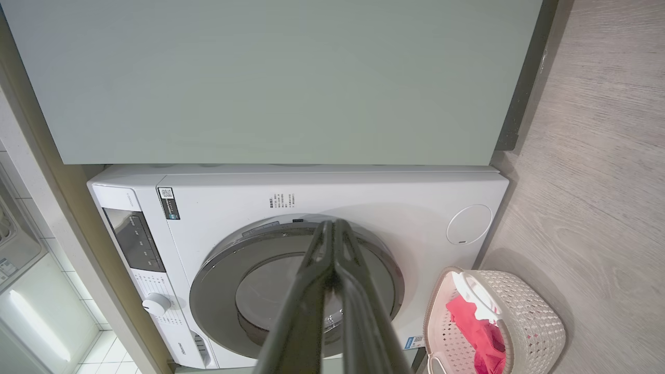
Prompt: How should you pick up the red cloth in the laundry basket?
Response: Pinch a raised fold of the cloth between your fingers and lift it slowly so it doesn't snag on the basket.

Prompt: Checking: how far is the spot at (279, 249) from the basket at pixel (541, 317)? Reply in plain English.
Response: Roughly 522 millimeters in a straight line.

Prompt: How far apart, point to point, are the washing machine door at pixel (223, 290) and the clothes at pixel (476, 327)? Reply in plain English.
Response: Close to 583 millimeters.

Prompt: Along the viewing direction, how far away is the spot at (505, 183)? Reply in plain English.
Response: Estimated at 573 millimeters.

Prompt: Range to the washing machine door at pixel (223, 290)? Reply in plain English.
Response: It's 565 millimeters away.

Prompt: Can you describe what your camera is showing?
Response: Your gripper is in front of a white front-loading washing machine, seen sideways, with a basket holding red and white cloth on the floor next to it and a plain grey-green panel alongside.

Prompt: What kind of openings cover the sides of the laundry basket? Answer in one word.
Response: Holes

